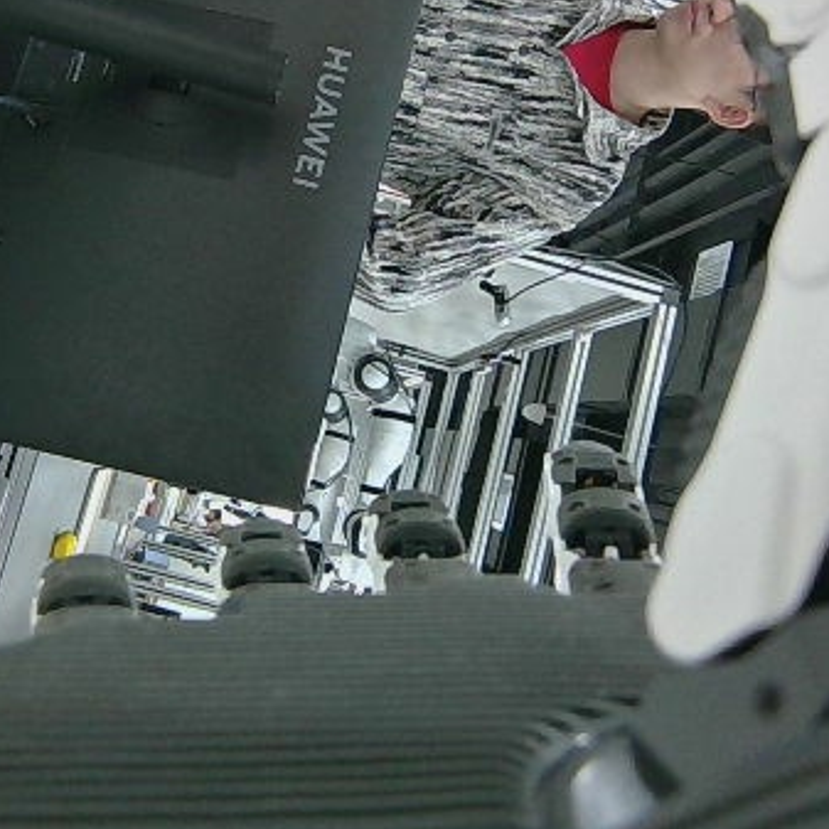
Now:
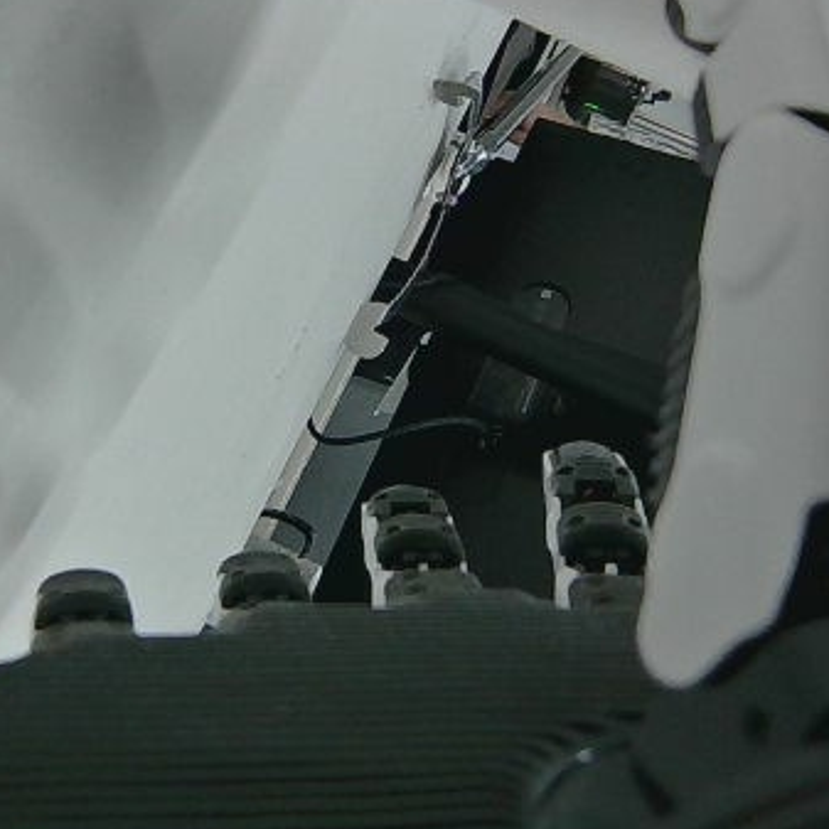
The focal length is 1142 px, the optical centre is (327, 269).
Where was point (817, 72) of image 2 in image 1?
moved
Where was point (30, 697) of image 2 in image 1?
on the gripper
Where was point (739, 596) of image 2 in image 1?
on the gripper
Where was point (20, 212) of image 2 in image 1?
out of view
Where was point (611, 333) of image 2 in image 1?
out of view
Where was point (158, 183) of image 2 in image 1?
out of view
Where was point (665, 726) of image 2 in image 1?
on the gripper
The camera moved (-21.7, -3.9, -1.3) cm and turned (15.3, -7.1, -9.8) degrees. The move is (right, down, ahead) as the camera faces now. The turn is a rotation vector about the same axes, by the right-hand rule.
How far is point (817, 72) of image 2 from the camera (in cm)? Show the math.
Match in image 1: it moved, so can't triangulate
Depth ≈ 9.9 cm
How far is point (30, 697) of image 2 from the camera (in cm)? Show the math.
Match in image 1: it moves with the camera, so can't triangulate
Depth ≈ 9.5 cm
